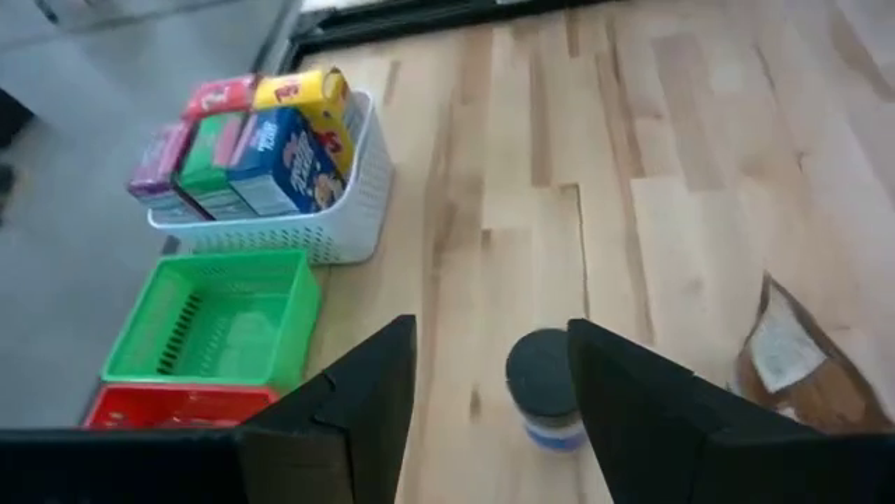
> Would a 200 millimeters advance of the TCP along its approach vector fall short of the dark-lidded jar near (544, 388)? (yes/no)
no
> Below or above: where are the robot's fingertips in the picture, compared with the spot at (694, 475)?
above
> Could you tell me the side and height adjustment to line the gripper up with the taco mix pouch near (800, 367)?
right by 165 millimeters, then down by 74 millimeters
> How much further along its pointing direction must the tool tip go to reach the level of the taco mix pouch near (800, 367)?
97 millimeters
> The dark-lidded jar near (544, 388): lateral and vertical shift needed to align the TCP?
right by 34 millimeters, then down by 78 millimeters
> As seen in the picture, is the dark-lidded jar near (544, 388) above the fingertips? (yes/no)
no
